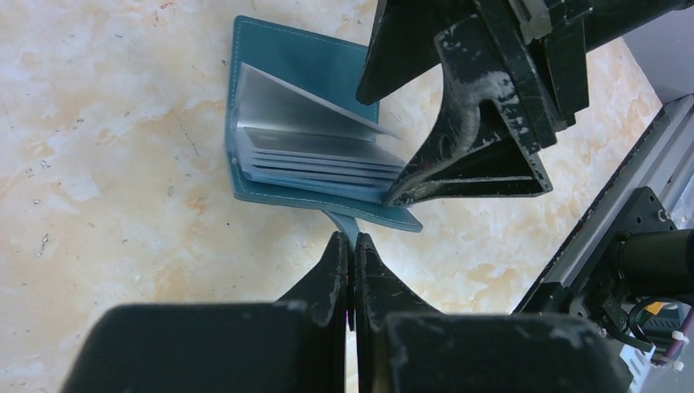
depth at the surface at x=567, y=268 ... 317 millimeters.
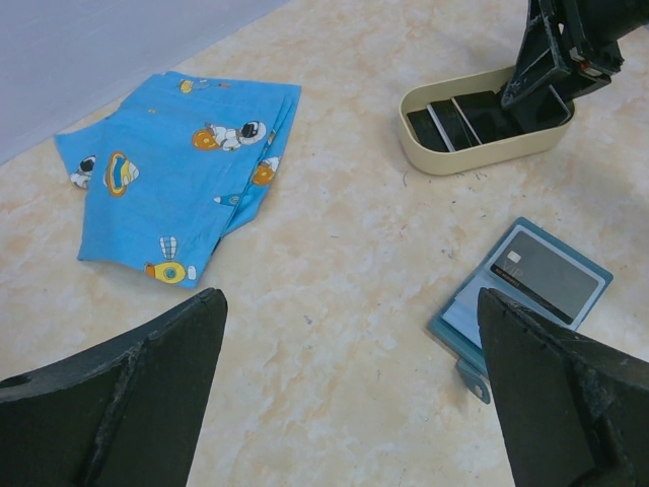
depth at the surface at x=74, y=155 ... 528 millimeters.
